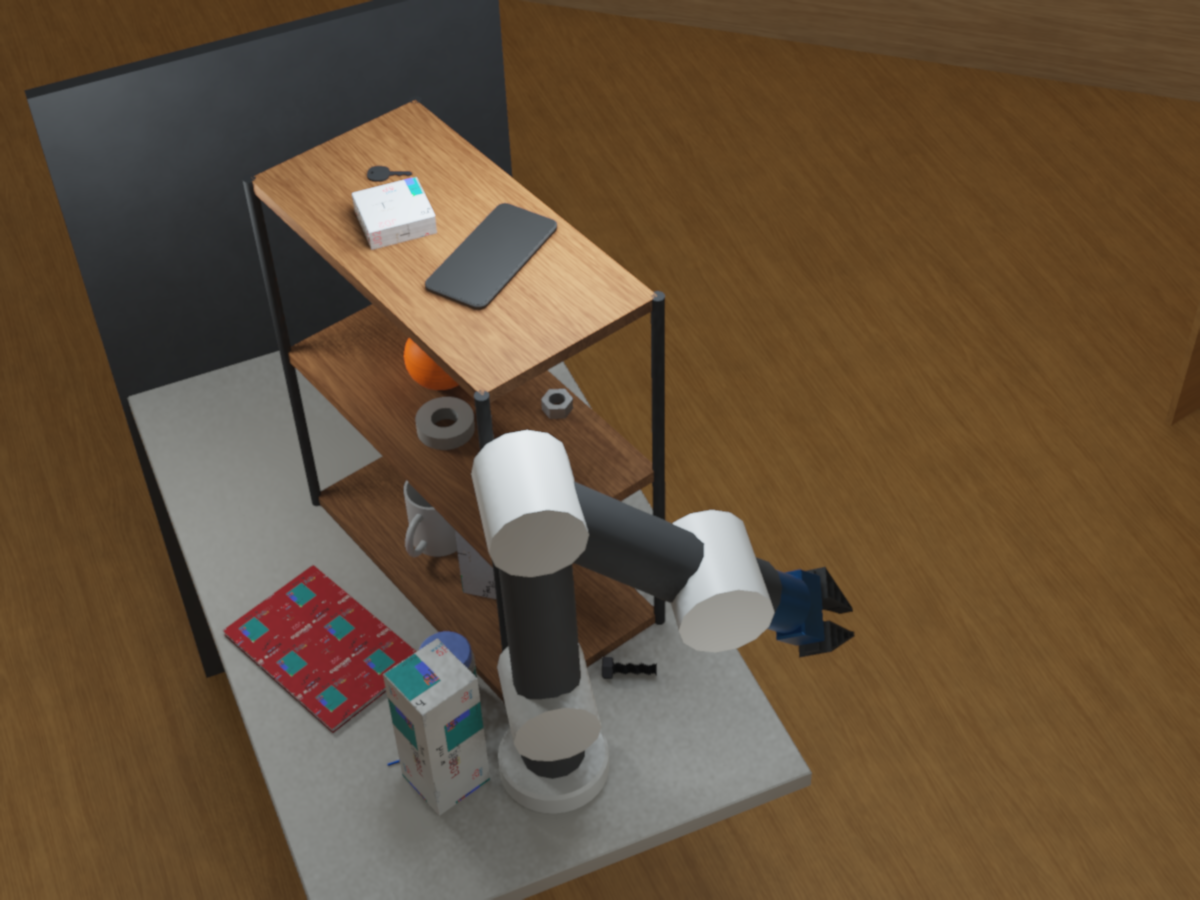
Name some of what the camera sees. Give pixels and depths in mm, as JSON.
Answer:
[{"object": "book", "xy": [320, 647], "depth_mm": 2281}]

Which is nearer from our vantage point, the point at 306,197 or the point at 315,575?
the point at 306,197

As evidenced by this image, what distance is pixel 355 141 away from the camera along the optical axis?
2.10m

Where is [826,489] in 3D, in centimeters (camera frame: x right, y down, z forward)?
(41.1, 7.2, 334.0)

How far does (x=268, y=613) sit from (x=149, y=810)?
2.489 ft

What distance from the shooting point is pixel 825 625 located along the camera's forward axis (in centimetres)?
200.6

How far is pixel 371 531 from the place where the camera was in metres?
2.40

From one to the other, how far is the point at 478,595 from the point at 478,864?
37.4cm

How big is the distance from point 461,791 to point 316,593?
36.2 centimetres

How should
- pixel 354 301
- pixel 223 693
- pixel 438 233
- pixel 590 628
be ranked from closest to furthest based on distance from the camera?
pixel 438 233
pixel 590 628
pixel 354 301
pixel 223 693

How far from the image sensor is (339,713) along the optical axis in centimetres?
221.3

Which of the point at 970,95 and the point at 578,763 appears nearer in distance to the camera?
the point at 578,763

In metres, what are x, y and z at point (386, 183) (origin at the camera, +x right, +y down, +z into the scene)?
(-0.237, -0.296, 2.046)

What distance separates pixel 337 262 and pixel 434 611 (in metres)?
0.53

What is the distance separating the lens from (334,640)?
7.506 ft

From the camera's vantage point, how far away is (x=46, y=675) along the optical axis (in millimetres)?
3102

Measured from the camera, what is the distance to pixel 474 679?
2006 mm

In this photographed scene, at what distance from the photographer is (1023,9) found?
4.06 meters
